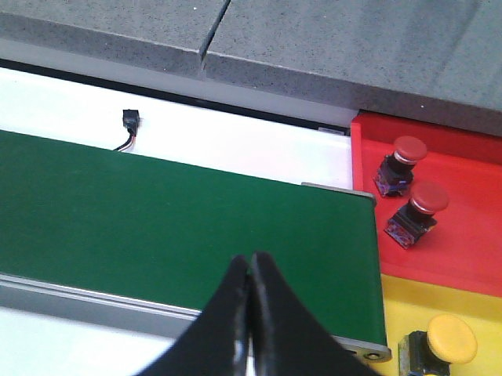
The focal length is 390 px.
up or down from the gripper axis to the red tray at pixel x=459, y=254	down
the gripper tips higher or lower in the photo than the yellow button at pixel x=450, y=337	higher
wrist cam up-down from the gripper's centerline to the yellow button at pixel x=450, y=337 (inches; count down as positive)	6
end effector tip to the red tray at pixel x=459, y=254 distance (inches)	16
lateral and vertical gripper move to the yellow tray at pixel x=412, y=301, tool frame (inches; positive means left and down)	-6, 7
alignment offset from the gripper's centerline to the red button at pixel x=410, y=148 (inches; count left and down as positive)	-7, 2
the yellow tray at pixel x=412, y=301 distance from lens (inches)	15
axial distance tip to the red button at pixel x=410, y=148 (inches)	13
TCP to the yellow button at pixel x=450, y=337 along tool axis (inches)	6
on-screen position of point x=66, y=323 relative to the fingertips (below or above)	below
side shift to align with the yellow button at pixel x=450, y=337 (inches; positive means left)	-6
